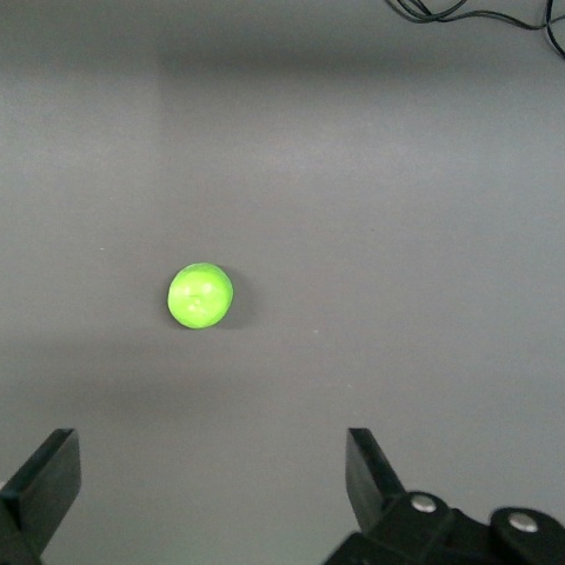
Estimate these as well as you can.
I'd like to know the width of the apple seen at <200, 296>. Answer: 0.079 meters
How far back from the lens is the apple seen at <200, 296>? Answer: 0.514 meters
